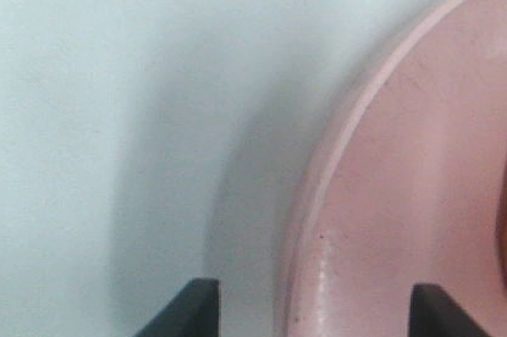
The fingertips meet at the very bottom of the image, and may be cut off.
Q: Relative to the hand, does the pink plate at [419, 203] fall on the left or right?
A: That's right.
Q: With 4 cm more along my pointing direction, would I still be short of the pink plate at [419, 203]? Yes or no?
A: Yes.
